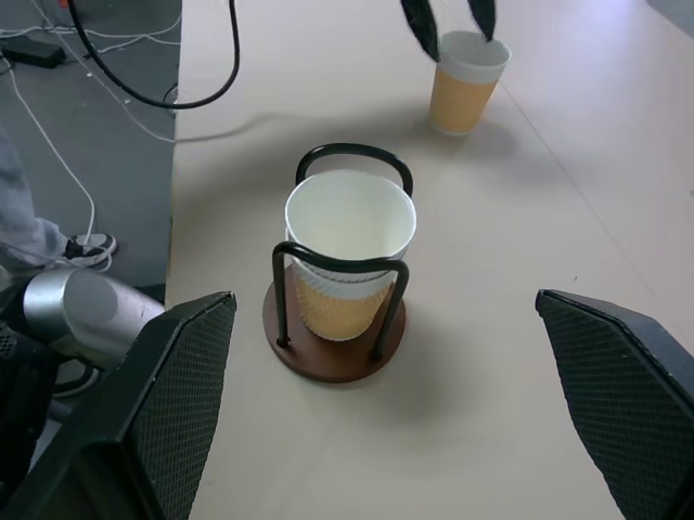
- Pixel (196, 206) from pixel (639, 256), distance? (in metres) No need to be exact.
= 0.40
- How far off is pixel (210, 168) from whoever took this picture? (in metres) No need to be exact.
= 0.40
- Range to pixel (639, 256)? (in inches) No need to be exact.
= 15
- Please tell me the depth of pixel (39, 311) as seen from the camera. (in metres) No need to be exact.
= 0.39
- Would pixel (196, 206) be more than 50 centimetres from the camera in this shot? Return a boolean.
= false
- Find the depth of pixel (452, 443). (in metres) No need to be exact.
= 0.27
